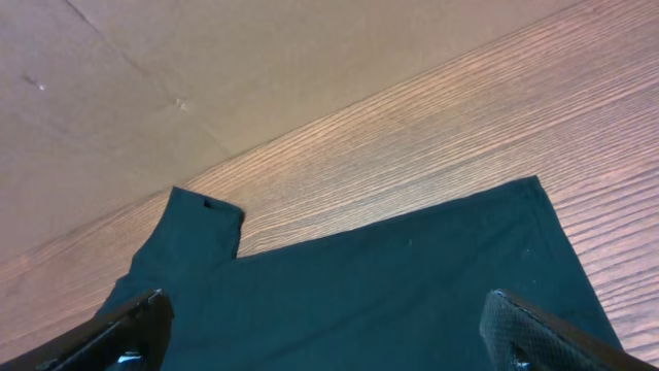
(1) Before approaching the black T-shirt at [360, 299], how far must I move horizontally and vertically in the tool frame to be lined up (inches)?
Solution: right 1.4 inches and down 7.7 inches
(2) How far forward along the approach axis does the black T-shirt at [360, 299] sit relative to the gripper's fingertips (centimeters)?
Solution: 20.8 centimeters
